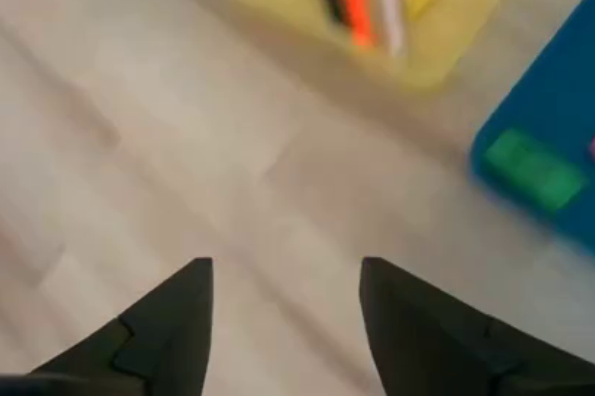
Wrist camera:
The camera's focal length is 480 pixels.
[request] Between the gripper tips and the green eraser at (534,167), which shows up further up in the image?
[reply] the green eraser at (534,167)
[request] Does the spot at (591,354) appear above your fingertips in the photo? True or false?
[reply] false
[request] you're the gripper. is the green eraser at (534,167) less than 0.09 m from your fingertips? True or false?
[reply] false
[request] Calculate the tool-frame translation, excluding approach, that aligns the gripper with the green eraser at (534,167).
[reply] 0.145 m to the right; 0.022 m down
